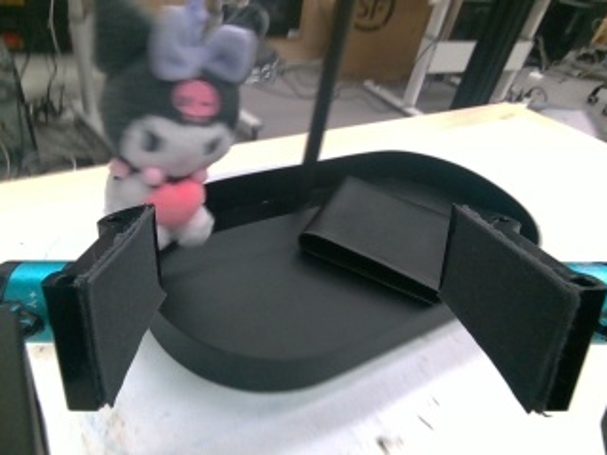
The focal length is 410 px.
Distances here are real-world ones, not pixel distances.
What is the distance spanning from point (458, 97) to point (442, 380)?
1.33 m

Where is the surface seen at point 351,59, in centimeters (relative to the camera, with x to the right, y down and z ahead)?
(26.7, -94.7, 235.2)

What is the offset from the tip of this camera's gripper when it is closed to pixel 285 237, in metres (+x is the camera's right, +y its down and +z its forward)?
(-0.013, 0.000, 0.190)

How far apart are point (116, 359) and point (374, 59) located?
2.56m

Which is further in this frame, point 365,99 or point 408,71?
point 408,71

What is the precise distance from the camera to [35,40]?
1.97m

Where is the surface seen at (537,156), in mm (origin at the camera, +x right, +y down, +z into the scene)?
(269, -82, 500)

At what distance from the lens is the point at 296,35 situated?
8.640ft

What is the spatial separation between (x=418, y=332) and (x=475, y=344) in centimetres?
4.1

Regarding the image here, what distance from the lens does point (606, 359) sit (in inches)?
10.56

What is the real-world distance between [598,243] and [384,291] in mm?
219

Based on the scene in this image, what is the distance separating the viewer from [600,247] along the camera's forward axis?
369mm

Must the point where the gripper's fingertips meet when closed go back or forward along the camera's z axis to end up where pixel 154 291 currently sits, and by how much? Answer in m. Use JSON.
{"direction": "back", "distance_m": 0.018}

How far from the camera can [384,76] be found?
2.48m

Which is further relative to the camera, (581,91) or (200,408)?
(581,91)

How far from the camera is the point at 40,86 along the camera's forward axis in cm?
173.4

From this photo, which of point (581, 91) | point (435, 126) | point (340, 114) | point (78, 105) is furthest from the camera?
point (581, 91)

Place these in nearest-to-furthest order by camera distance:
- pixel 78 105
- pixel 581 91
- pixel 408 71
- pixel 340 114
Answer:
pixel 78 105, pixel 340 114, pixel 408 71, pixel 581 91

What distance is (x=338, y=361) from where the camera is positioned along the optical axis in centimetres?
20.9

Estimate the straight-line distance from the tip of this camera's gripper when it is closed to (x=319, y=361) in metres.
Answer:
0.10

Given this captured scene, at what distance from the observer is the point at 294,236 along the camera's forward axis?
308 mm

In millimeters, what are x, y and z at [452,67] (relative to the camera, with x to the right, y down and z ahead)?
(722, -784, 2081)

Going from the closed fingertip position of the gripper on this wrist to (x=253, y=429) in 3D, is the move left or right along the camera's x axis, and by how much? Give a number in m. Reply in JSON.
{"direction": "left", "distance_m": 0.023}

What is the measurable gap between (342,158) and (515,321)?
277 mm

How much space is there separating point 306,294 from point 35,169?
144.0cm

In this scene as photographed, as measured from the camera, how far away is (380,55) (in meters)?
2.39

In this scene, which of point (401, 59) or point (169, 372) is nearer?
point (169, 372)
